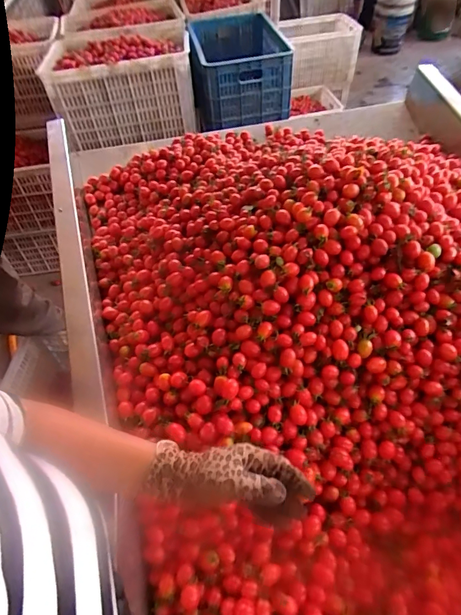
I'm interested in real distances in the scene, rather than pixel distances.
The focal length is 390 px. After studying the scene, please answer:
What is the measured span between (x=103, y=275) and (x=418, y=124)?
3.181 ft

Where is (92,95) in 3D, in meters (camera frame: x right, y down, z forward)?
(-0.483, -0.741, 1.370)

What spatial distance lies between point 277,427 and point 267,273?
0.240 m

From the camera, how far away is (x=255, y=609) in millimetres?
497

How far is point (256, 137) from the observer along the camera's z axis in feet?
3.837

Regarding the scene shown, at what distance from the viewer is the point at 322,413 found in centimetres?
61.7

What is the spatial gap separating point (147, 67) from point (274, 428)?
1313mm

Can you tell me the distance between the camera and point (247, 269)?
647mm

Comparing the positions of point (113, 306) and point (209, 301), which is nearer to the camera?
point (209, 301)

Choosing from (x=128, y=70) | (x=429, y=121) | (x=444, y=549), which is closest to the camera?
(x=444, y=549)

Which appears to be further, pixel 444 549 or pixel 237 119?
pixel 237 119

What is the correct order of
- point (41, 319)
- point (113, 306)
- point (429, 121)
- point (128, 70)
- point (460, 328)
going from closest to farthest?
point (460, 328) < point (113, 306) < point (429, 121) < point (41, 319) < point (128, 70)

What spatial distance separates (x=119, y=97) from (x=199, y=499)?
135.6cm

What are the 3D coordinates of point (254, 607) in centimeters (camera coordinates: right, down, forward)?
(3.0, 38.2, 49.8)

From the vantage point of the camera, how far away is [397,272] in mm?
642

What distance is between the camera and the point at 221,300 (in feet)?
2.147

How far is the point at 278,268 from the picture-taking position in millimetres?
631

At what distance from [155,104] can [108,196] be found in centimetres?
62.9

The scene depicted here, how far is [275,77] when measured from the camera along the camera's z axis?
4.557 feet

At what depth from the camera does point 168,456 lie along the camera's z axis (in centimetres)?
41.1

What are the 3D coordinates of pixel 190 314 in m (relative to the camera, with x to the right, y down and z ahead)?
(-0.068, 0.012, 0.671)

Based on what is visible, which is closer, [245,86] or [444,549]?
[444,549]

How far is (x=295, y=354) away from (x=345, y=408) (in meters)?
0.119
